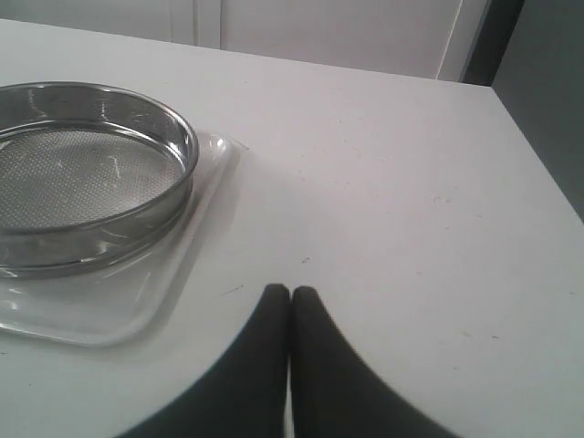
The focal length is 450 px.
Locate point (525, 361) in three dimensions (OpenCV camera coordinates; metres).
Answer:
(0.154, 0.106, 0.298)

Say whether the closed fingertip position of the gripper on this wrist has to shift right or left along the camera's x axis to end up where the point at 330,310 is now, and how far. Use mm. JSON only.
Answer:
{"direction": "right", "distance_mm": 28}

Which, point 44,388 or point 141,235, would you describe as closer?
point 44,388

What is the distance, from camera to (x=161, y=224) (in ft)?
1.114

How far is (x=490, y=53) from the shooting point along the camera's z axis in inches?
32.56

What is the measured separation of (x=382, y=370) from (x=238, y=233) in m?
0.155

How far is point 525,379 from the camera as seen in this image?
0.288 meters

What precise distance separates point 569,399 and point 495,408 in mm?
51

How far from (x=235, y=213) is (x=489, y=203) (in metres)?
0.246

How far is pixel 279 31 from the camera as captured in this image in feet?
2.673

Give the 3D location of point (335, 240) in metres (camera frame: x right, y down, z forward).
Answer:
(0.037, 0.033, 0.374)

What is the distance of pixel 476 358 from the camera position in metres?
0.296

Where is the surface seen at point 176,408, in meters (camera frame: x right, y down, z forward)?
(-0.016, 0.029, 0.063)

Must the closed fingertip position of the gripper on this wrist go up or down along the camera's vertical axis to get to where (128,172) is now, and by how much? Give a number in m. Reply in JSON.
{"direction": "up", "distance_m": 0.057}

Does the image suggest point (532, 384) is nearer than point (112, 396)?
No

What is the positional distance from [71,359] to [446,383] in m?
0.226

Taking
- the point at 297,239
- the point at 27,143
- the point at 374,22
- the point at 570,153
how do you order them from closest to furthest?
the point at 297,239 < the point at 27,143 < the point at 570,153 < the point at 374,22

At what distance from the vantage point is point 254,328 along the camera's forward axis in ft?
0.302

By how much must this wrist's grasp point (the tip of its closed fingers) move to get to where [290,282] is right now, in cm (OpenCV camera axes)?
(0.0, 2.8, 21.1)

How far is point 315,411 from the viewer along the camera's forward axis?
0.067 metres

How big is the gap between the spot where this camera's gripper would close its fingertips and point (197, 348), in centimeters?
18.1

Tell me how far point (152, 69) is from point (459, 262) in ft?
1.517

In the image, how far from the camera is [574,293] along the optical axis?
0.354 metres

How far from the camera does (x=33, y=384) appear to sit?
252 mm

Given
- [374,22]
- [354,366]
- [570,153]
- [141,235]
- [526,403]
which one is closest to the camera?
[354,366]

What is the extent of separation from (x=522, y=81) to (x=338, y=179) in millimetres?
396
